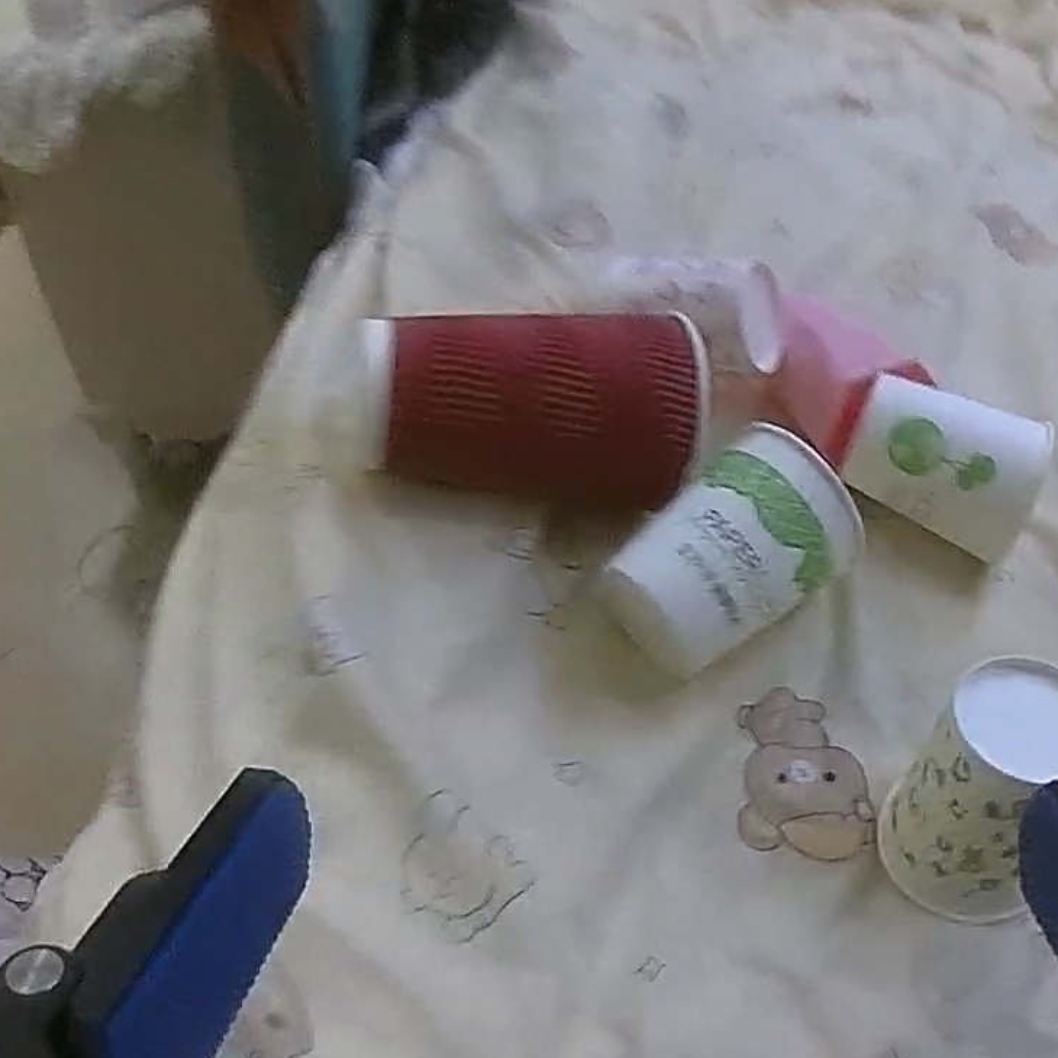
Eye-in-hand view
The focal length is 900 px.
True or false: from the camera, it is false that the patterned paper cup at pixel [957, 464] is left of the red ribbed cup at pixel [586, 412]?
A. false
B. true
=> B.
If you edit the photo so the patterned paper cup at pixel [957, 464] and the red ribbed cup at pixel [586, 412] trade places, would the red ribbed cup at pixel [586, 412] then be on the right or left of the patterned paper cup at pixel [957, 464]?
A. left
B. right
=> B.
